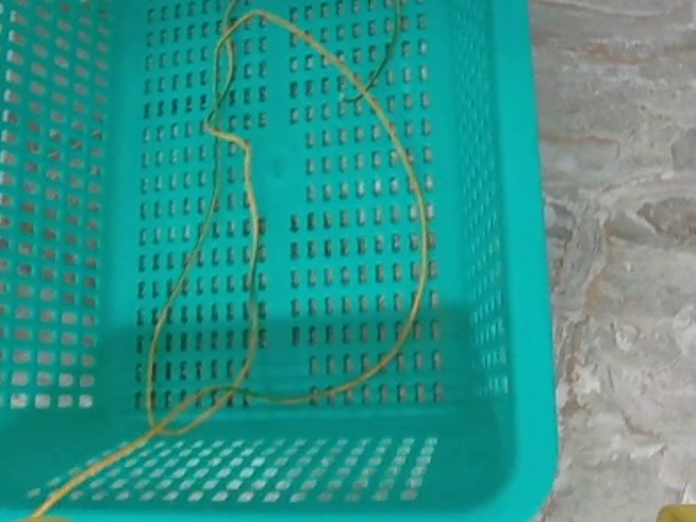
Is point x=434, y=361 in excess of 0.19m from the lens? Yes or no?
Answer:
Yes
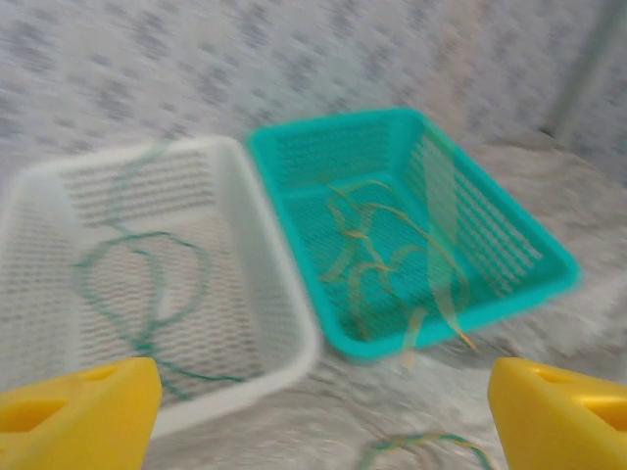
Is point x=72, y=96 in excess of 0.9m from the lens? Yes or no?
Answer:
No
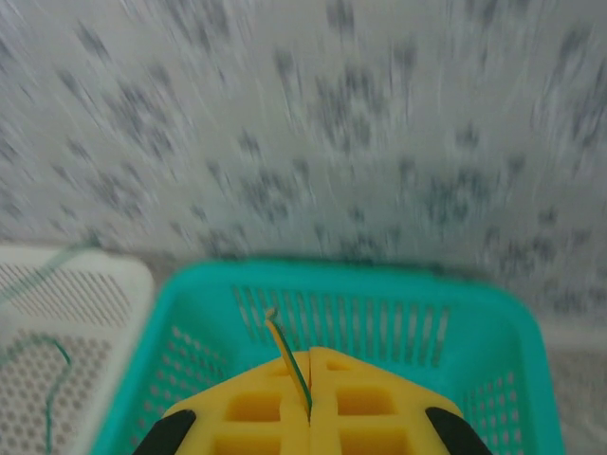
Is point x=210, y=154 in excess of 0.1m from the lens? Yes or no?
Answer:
Yes
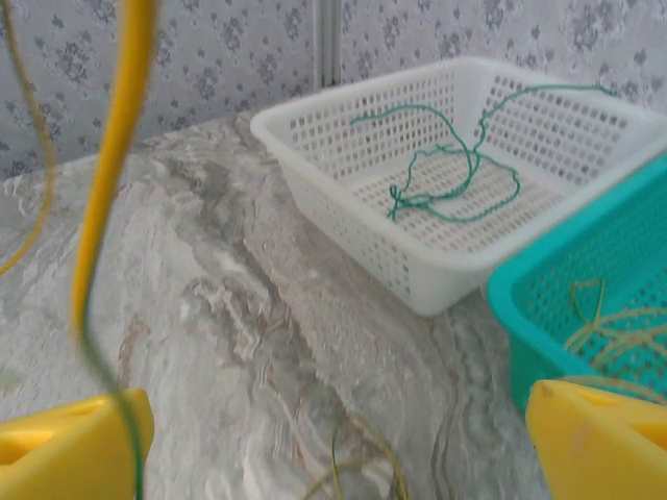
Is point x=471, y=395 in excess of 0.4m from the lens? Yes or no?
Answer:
No
